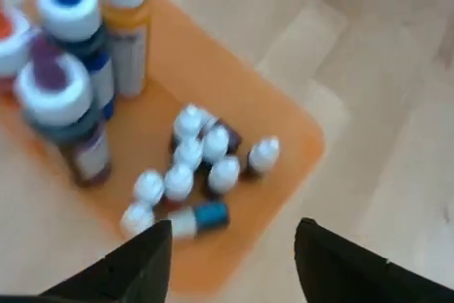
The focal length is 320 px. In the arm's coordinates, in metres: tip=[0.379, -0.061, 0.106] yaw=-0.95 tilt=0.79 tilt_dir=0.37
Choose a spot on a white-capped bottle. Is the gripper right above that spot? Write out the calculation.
White-capped bottle: pixel (148, 189)
Going straight down, the gripper lands at: (168, 274)
Gap right in the picture ≈ -0.020 m
Gap up in the picture ≈ 0.044 m
Picture right, in the arm's axes = (cos(yaw), sin(yaw)) = (cos(-0.95), sin(-0.95)) = (0.582, -0.813)
Picture up, in the arm's axes = (-sin(yaw), cos(yaw)) = (0.813, 0.582)
Move = gap right * picture right + gap up * picture up = -0.020 * (0.582, -0.813) + 0.044 * (0.813, 0.582) = (0.024, 0.042) m
New position = tip + move = (0.379, -0.061) + (0.024, 0.042) = (0.403, -0.019) m
Distance to move = sqrt(0.024^2 + 0.042^2) = 0.048 m
Lined up (within 0.02 m)? 0.048 >= 0.02, so no
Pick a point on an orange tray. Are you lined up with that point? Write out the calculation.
Orange tray: pixel (198, 74)
Going straight down, the gripper lands at: (168, 274)
Gap right in the picture ≈ 0.019 m
Gap up in the picture ≈ 0.168 m
Picture right, in the arm's axes = (cos(yaw), sin(yaw)) = (cos(-0.95), sin(-0.95)) = (0.582, -0.813)
Picture up, in the arm's axes = (-sin(yaw), cos(yaw)) = (0.813, 0.582)
Move = gap right * picture right + gap up * picture up = 0.019 * (0.582, -0.813) + 0.168 * (0.813, 0.582) = (0.148, 0.082) m
New position = tip + move = (0.379, -0.061) + (0.148, 0.082) = (0.527, 0.021) m
Distance to move = sqrt(0.148^2 + 0.082^2) = 0.169 m
Lined up (within 0.02 m)? 0.169 >= 0.02, so no
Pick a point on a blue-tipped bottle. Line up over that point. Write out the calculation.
Blue-tipped bottle: pixel (70, 16)
Going straight down, the gripper lands at: (168, 274)
Gap right in the picture ≈ -0.068 m
Gap up in the picture ≈ 0.103 m
Picture right, in the arm's axes = (cos(yaw), sin(yaw)) = (cos(-0.95), sin(-0.95)) = (0.582, -0.813)
Picture up, in the arm's axes = (-sin(yaw), cos(yaw)) = (0.813, 0.582)
Move = gap right * picture right + gap up * picture up = -0.068 * (0.582, -0.813) + 0.103 * (0.813, 0.582) = (0.044, 0.115) m
New position = tip + move = (0.379, -0.061) + (0.044, 0.115) = (0.423, 0.054) m
Distance to move = sqrt(0.044^2 + 0.115^2) = 0.123 m
Lined up already (within 0.02 m)? 0.123 >= 0.02, so no
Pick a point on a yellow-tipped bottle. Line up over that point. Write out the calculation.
Yellow-tipped bottle: pixel (127, 14)
Going straight down, the gripper lands at: (168, 274)
Gap right in the picture ≈ -0.042 m
Gap up in the picture ≈ 0.126 m
Picture right, in the arm's axes = (cos(yaw), sin(yaw)) = (cos(-0.95), sin(-0.95)) = (0.582, -0.813)
Picture up, in the arm's axes = (-sin(yaw), cos(yaw)) = (0.813, 0.582)
Move = gap right * picture right + gap up * picture up = -0.042 * (0.582, -0.813) + 0.126 * (0.813, 0.582) = (0.078, 0.107) m
New position = tip + move = (0.379, -0.061) + (0.078, 0.107) = (0.457, 0.046) m
Distance to move = sqrt(0.078^2 + 0.107^2) = 0.132 m
Lined up already (within 0.02 m)? 0.132 >= 0.02, so no
